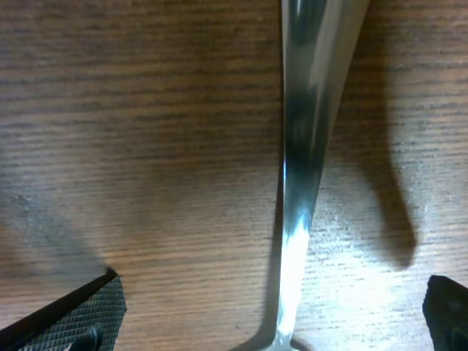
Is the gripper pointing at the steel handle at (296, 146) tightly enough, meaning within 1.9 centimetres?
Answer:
Nope
